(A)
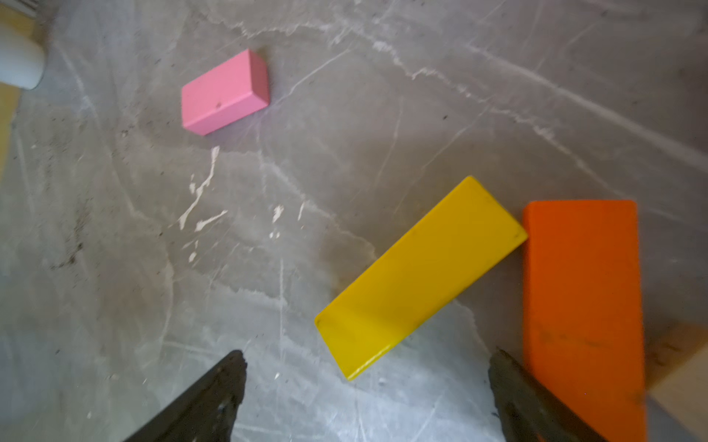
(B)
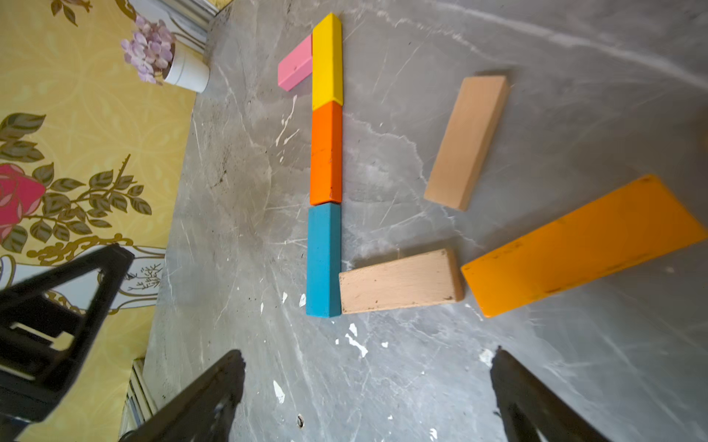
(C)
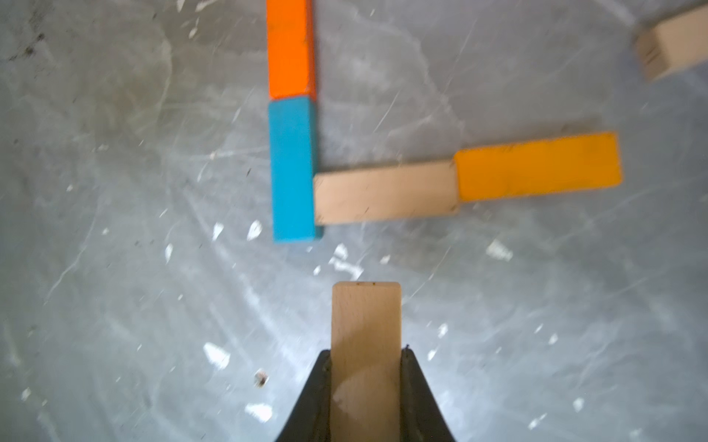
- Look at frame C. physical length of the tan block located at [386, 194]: 9.0 centimetres
